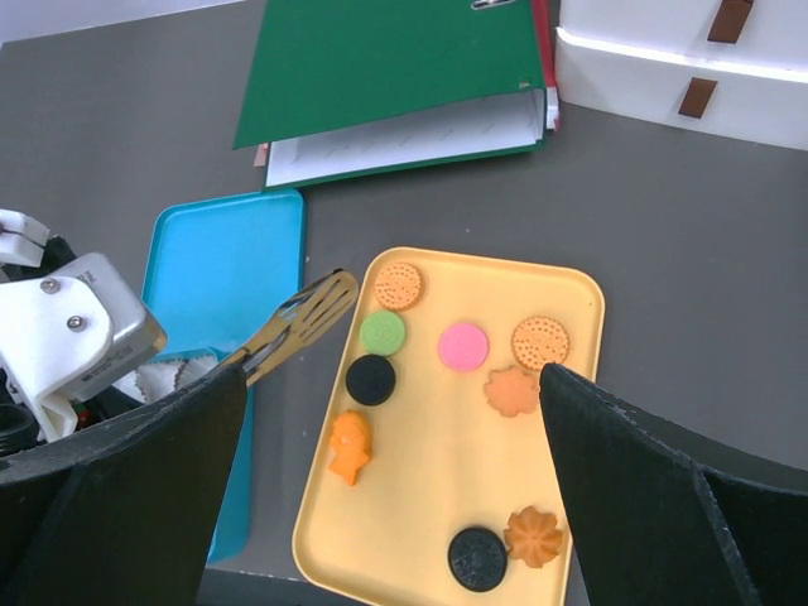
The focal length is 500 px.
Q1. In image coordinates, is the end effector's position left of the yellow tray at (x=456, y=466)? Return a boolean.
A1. true

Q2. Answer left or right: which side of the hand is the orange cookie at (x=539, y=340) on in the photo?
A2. right

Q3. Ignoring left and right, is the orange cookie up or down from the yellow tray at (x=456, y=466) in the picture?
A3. up

